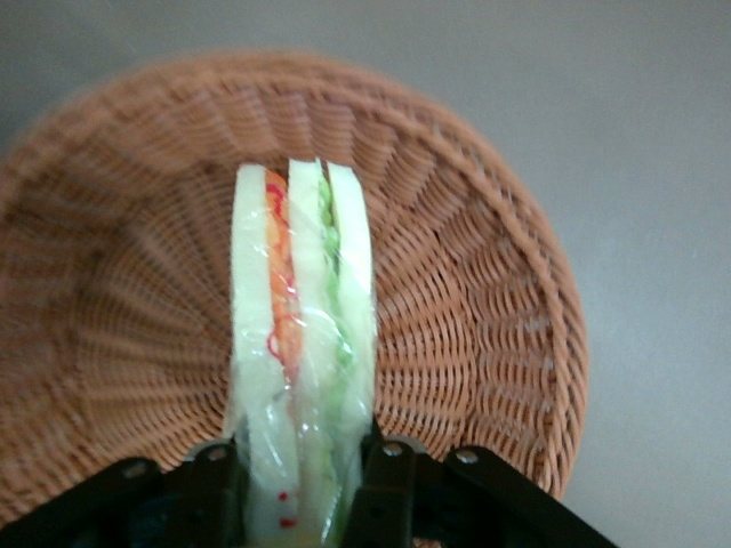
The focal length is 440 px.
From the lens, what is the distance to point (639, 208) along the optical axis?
244 millimetres

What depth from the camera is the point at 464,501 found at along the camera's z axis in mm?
107

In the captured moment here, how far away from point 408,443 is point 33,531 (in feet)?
0.289

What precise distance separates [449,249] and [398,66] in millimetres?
99

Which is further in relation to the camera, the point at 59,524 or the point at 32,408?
the point at 32,408

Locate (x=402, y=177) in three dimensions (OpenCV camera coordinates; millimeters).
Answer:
(16, -48, 209)

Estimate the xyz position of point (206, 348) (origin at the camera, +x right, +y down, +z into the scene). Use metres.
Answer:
(-0.086, 0.036, 0.234)

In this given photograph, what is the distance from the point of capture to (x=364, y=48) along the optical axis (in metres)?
0.229

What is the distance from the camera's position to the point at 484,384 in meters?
0.238

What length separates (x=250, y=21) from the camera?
22.5 cm

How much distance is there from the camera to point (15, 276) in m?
0.200

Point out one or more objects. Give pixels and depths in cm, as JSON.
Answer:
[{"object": "wrapped sandwich", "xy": [303, 355], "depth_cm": 13.8}, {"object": "wicker basket", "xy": [481, 331], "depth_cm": 23.6}]

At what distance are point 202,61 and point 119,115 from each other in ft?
0.135

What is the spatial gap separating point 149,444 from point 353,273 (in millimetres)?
171

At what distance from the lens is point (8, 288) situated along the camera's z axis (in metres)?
0.200

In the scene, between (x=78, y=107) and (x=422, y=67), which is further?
(x=422, y=67)

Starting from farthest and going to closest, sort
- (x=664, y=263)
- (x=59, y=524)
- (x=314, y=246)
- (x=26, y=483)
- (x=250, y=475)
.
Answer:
(x=664, y=263)
(x=26, y=483)
(x=314, y=246)
(x=250, y=475)
(x=59, y=524)

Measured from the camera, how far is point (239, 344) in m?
0.135
